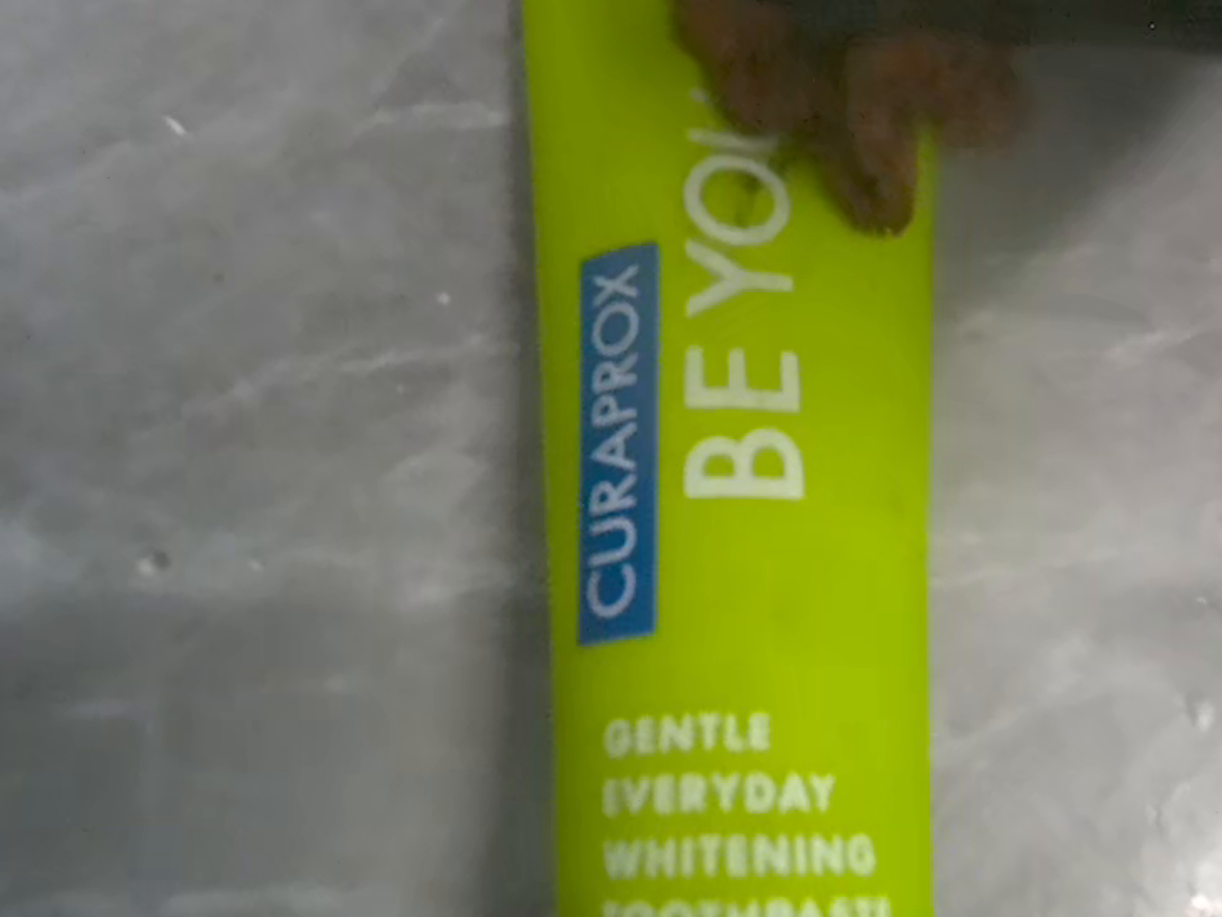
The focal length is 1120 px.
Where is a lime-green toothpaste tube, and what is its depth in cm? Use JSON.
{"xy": [740, 650], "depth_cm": 8.8}
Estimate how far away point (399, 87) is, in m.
0.117
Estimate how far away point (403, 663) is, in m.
0.105
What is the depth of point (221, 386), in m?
0.109
